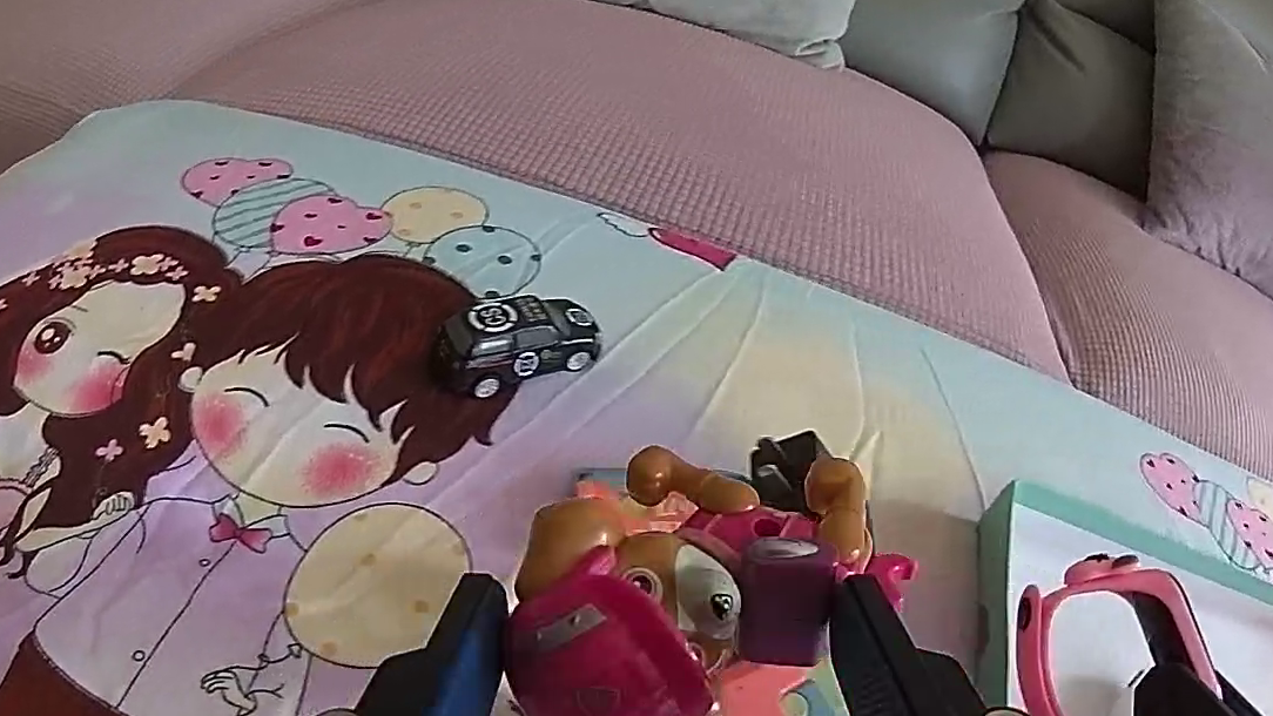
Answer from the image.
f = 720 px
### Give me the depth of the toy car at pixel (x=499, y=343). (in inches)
11.0

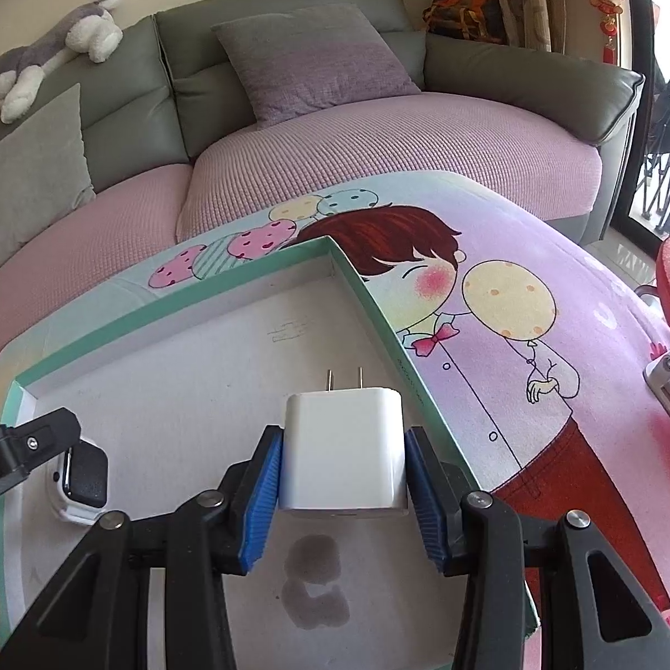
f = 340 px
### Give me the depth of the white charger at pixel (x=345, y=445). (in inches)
4.1

